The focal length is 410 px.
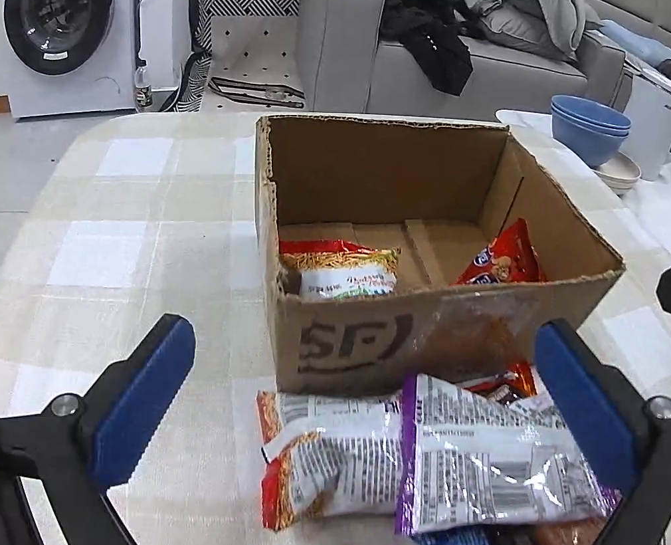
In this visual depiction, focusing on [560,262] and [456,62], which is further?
[456,62]

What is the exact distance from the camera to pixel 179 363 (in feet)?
0.345

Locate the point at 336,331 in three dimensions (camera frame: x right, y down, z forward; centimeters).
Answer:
(0.0, 3.1, 21.1)

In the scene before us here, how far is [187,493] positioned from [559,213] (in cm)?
34.2

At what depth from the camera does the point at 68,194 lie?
1.329ft

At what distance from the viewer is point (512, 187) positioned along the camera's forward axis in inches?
14.04

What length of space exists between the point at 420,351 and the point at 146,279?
24.6 cm

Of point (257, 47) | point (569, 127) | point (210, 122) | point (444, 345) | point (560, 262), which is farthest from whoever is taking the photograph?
point (257, 47)

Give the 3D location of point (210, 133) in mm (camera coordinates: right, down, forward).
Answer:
(-180, -189, 532)

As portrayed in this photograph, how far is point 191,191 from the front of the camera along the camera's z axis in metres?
0.439

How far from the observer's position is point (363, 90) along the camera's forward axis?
56.94 inches

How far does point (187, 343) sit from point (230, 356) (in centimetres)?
19.8

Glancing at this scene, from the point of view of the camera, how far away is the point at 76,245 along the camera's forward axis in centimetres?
35.5

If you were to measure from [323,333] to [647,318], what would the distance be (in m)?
0.351

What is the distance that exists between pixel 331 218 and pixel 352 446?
0.233 meters

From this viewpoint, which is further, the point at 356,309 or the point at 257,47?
the point at 257,47

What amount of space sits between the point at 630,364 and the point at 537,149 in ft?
1.357

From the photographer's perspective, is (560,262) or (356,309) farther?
(560,262)

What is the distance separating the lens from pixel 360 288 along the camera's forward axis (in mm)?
267

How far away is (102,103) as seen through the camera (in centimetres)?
147.7

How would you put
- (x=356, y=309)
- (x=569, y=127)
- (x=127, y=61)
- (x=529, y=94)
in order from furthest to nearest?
1. (x=529, y=94)
2. (x=127, y=61)
3. (x=569, y=127)
4. (x=356, y=309)

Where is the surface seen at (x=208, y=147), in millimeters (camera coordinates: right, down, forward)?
(-172, -162, 508)

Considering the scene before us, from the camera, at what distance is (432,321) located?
0.219 m
